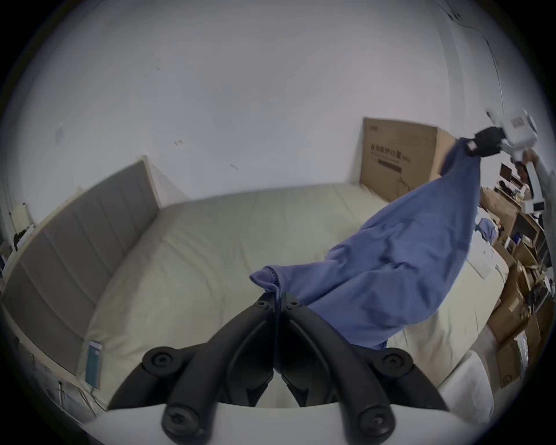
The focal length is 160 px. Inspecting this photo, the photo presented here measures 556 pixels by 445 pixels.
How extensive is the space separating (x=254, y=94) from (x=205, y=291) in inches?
39.80

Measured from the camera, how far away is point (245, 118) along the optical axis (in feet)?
2.728

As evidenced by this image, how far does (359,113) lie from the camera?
891mm

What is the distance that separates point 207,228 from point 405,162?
1079mm

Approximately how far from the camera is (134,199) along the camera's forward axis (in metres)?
0.674

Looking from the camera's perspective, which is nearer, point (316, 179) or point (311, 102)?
point (311, 102)

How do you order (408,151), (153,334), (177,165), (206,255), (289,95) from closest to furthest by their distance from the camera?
1. (153,334)
2. (206,255)
3. (408,151)
4. (289,95)
5. (177,165)

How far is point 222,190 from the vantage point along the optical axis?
1.044m

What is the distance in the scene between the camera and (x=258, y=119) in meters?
0.851

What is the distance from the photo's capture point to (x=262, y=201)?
0.902 m

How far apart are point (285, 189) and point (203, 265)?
70.9cm

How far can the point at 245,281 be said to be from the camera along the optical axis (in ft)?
1.492

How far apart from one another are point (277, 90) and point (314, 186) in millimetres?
667

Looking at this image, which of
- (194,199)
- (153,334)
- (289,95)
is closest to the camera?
(153,334)

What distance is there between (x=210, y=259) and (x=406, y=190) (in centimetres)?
101.0

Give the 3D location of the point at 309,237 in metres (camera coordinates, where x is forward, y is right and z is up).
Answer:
(0.612, 0.116, -0.056)

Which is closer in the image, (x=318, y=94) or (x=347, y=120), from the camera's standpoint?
(x=318, y=94)

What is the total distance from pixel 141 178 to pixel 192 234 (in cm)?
55.0

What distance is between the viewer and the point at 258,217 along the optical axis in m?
0.756

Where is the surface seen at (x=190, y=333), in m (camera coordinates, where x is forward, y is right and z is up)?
(0.308, -0.216, -0.272)

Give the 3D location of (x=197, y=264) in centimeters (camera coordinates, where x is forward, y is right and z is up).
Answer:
(51.6, -28.1, -14.3)

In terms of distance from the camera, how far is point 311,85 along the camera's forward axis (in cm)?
76.8

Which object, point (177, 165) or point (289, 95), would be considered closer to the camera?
point (289, 95)
